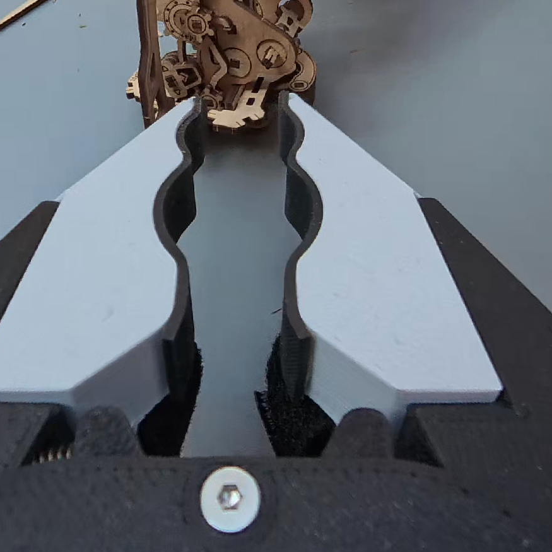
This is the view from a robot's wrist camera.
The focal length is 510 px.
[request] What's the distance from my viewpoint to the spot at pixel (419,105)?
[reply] About 205 mm.
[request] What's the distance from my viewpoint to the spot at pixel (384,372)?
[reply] About 72 mm.
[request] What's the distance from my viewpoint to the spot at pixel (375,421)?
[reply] About 67 mm.
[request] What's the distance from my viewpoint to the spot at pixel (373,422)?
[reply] About 67 mm.
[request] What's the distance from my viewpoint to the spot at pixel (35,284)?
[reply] About 79 mm.
